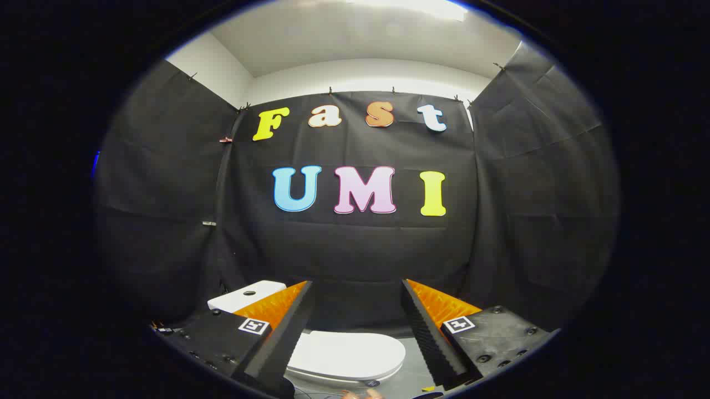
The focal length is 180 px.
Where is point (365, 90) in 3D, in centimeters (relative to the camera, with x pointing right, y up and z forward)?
(4.6, 121.7, 132.6)

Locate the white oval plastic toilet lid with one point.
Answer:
(349, 354)

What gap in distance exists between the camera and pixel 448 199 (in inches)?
41.00

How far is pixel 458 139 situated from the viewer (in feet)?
3.692

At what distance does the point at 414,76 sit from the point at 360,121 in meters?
0.964

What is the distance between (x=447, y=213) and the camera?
1024mm

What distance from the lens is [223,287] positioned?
0.988 m

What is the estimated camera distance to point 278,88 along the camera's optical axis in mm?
1450

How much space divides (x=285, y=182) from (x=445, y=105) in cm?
148.5

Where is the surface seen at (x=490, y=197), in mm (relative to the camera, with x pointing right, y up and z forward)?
(826, 68, 938)

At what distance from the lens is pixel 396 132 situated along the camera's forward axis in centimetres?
118.5

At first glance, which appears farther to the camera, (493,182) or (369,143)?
(369,143)

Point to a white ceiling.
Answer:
(355, 39)

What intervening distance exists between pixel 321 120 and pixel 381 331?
1.817 meters

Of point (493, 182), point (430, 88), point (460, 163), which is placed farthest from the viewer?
point (430, 88)

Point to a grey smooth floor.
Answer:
(414,360)

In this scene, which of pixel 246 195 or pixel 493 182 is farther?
pixel 246 195

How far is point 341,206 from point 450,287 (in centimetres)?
92.0

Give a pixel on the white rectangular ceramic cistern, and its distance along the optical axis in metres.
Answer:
(243, 296), 0.467 metres

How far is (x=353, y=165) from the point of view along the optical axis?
113.8 centimetres

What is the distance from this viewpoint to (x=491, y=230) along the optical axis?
2.899ft

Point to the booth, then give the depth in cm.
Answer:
(355, 249), 100.4 cm
